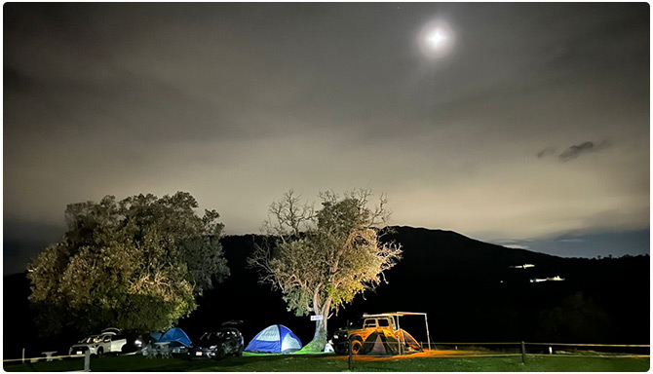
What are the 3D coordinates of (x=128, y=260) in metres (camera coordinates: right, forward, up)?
(-9.86, 27.94, -3.66)

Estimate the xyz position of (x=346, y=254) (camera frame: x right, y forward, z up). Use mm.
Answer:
(1033, 29062, -3503)

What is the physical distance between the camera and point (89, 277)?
2753 centimetres

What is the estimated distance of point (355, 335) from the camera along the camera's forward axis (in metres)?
22.6

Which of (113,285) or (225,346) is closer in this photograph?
(225,346)

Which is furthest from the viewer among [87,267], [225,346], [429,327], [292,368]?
[429,327]

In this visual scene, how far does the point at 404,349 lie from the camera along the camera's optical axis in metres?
22.9

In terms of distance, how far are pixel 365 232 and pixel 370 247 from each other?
34.2 inches

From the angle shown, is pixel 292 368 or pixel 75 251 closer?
pixel 292 368

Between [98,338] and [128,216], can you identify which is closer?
[98,338]

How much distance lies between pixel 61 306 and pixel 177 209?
313 inches

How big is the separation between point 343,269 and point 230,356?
7618mm

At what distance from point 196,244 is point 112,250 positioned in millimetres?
6391

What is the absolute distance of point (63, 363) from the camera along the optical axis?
2047 cm

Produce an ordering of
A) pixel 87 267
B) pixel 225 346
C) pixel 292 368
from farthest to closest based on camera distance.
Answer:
pixel 87 267
pixel 225 346
pixel 292 368

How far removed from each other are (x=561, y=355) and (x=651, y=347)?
6.31m

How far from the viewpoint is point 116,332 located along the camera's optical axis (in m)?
27.5

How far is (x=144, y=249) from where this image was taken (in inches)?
1161

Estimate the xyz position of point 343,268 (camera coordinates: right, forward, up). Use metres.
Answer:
(0.87, 28.70, -4.16)

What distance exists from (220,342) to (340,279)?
322 inches

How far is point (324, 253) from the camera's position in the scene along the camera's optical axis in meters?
29.0

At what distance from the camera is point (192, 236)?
33438 millimetres

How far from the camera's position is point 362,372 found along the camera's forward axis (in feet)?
52.9
